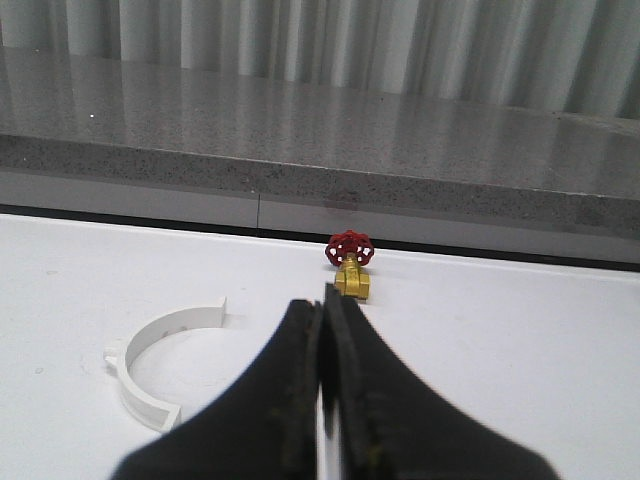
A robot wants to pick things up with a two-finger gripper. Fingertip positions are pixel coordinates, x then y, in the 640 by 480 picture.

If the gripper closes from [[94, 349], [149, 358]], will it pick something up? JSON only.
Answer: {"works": true}

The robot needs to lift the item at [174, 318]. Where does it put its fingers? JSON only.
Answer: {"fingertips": [[93, 349], [150, 356]]}

